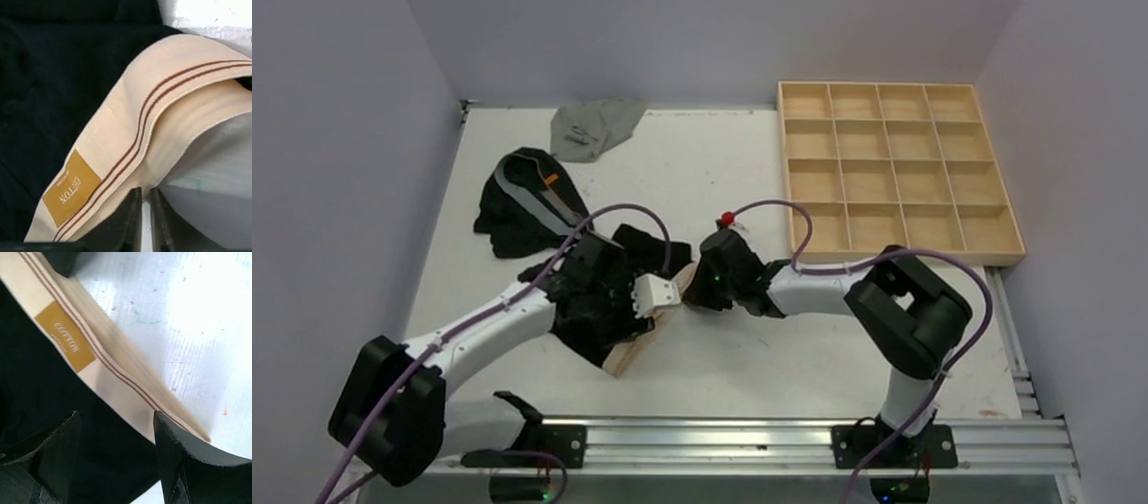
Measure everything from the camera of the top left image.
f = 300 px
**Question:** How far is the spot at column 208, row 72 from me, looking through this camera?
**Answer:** approximately 0.104 m

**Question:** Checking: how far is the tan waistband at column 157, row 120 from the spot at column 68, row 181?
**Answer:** approximately 0.083 m

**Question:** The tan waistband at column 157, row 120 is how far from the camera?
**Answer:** approximately 0.120 m

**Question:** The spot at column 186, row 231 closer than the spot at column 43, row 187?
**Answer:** yes

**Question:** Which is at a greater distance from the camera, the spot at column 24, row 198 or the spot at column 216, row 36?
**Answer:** the spot at column 24, row 198

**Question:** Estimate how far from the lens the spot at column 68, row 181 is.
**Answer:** approximately 0.178 m

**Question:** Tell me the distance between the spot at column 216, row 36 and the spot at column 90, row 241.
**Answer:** approximately 0.086 m

